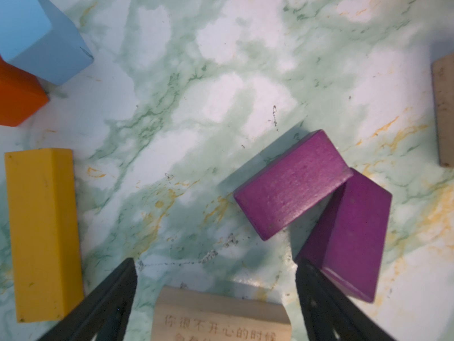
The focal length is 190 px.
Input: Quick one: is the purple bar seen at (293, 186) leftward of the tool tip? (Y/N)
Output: N
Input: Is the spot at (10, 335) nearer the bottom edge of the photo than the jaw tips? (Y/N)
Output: Y
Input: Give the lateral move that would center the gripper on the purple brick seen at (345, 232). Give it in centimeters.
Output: 6.9 cm to the right
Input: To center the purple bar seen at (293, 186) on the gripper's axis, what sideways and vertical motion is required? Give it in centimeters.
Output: 4.4 cm to the right, 2.9 cm up
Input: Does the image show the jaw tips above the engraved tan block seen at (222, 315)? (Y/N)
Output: Y
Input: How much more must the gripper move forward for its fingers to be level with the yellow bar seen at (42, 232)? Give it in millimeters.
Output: about 16 mm
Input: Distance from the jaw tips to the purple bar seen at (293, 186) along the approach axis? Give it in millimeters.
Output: about 24 mm
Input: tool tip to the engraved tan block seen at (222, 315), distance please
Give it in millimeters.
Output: about 31 mm
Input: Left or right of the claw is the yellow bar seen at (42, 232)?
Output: left
